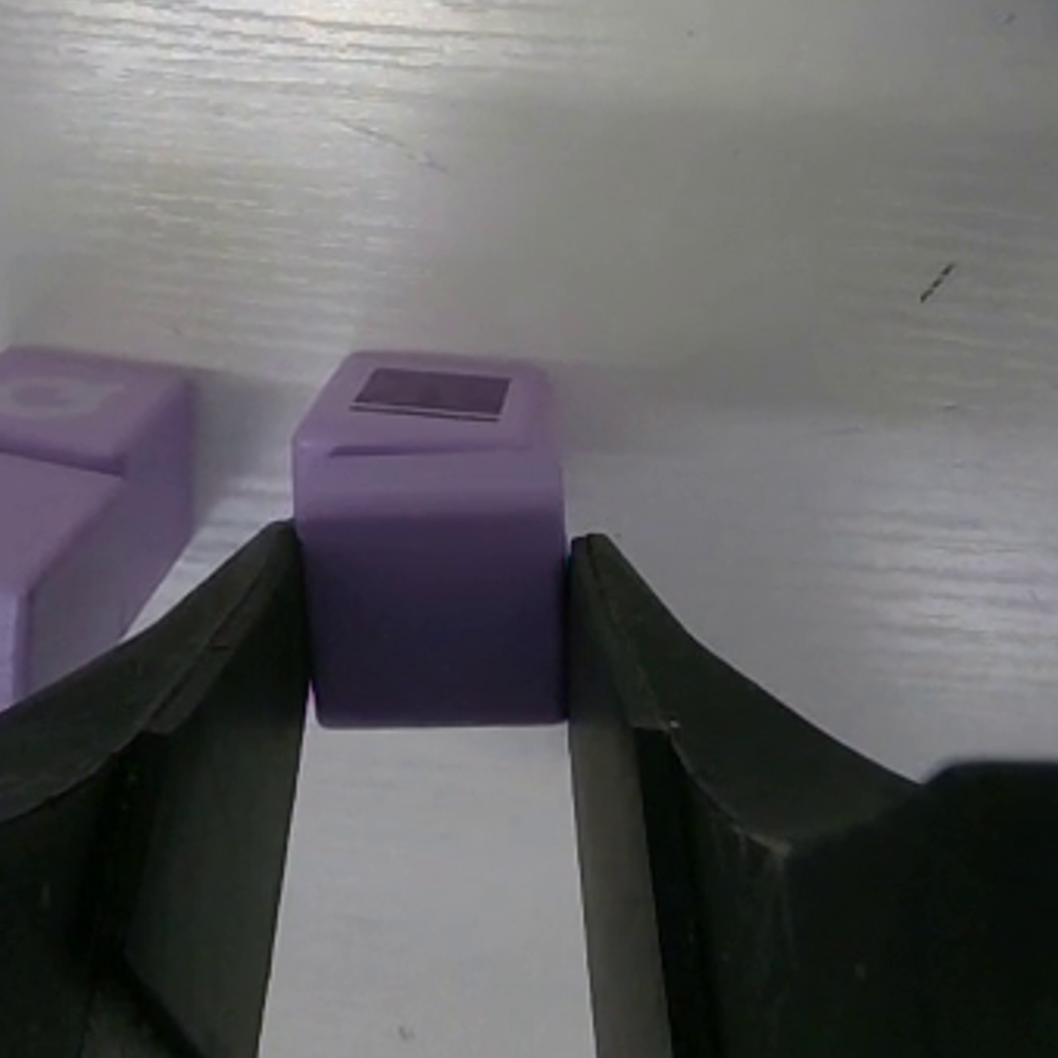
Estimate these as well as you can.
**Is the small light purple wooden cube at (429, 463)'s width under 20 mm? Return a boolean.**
False

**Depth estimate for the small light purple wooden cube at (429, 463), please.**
Approx. 142 mm.

